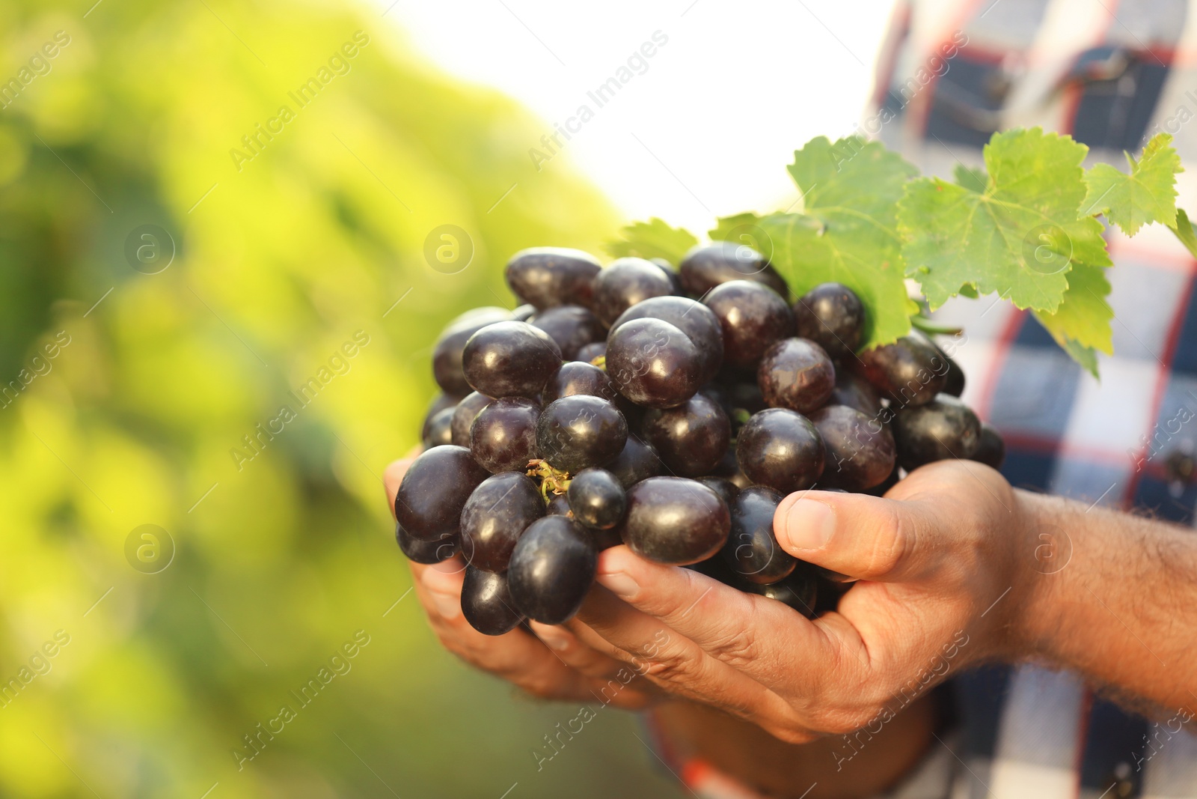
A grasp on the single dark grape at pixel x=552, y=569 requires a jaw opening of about 2cm.
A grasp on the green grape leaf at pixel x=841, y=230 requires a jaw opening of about 8cm.
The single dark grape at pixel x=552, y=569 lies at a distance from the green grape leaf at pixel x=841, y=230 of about 17cm.
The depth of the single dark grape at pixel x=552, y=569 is 25cm.
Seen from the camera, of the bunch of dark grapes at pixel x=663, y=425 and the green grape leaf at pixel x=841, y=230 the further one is the green grape leaf.
